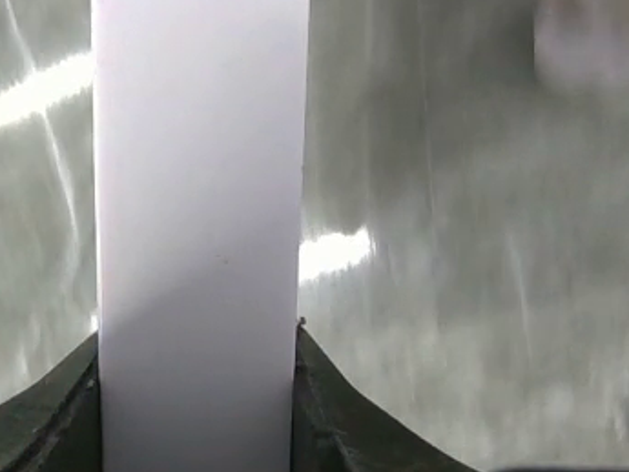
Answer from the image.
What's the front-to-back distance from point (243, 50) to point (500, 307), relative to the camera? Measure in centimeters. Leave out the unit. 12.2
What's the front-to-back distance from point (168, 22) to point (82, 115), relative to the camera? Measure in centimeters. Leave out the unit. 12.0
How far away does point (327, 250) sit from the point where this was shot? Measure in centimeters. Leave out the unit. 22.7
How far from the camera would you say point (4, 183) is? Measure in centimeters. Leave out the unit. 23.7
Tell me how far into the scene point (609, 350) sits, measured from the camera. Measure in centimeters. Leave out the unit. 22.6
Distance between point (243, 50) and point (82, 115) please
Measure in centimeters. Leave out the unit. 13.4
